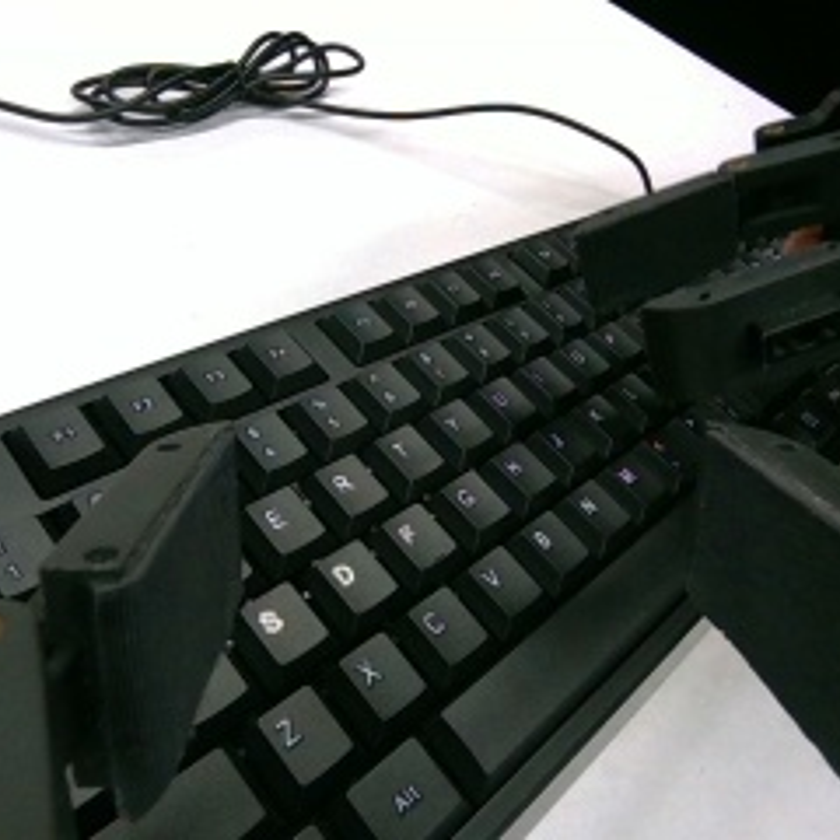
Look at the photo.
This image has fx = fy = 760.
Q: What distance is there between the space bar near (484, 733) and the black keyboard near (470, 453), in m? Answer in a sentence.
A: The estimated distance from the black keyboard near (470, 453) to the space bar near (484, 733) is 0.070 m.
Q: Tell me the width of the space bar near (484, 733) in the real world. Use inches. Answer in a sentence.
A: The estimated width of the space bar near (484, 733) is 0.6 in.
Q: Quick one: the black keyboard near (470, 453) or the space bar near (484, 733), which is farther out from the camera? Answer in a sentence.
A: Of the two, the space bar near (484, 733) and the black keyboard near (470, 453), the farther is the black keyboard.
